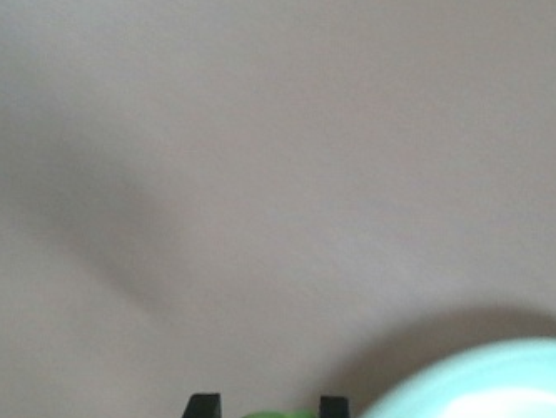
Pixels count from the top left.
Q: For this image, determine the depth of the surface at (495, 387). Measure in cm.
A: About 26.6 centimetres.
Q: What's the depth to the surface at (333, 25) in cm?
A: About 25.2 centimetres.
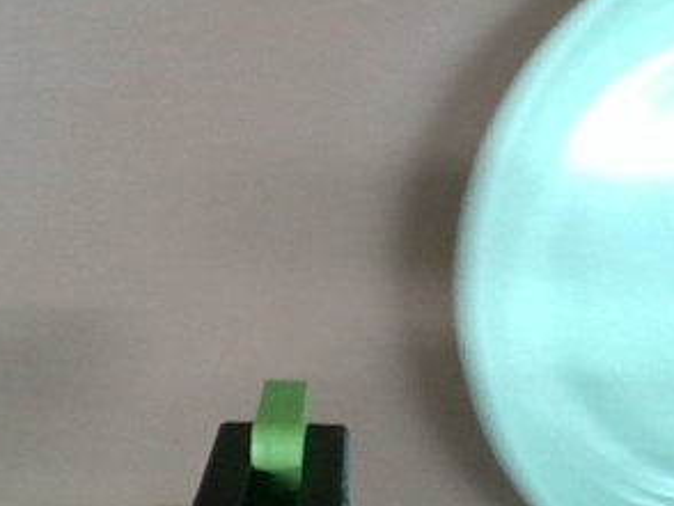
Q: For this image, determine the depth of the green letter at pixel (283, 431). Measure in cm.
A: About 15.1 centimetres.
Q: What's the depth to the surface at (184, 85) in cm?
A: About 24.1 centimetres.
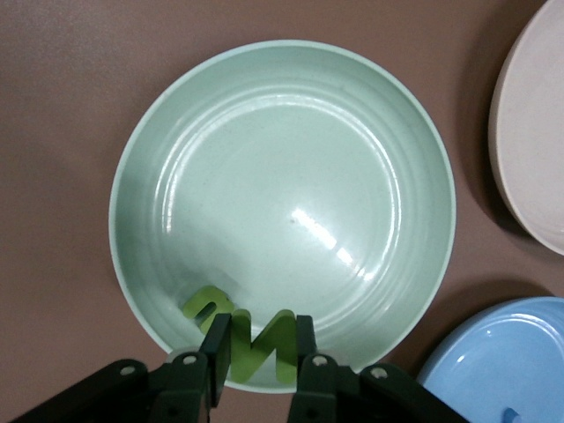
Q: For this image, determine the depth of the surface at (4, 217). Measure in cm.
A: About 18.2 centimetres.
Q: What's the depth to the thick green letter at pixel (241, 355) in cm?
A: About 14.7 centimetres.
